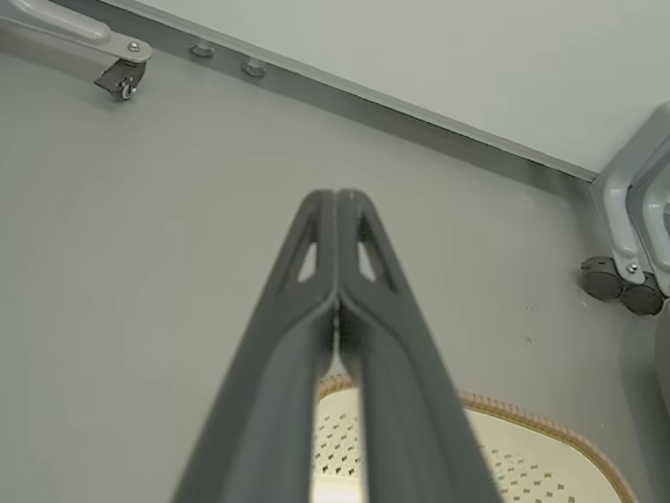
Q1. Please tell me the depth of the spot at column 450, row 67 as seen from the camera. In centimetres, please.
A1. It's about 80 centimetres away.

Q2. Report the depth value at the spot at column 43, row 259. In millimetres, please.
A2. 593 millimetres or so.

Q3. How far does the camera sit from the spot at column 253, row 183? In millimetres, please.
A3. Estimated at 754 millimetres.

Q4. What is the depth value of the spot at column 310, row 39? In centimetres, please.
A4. Roughly 79 centimetres from the viewpoint.

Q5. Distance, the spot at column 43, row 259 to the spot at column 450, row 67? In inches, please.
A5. Roughly 23 inches in a straight line.

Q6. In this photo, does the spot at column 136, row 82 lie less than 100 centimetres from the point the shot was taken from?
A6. Yes.

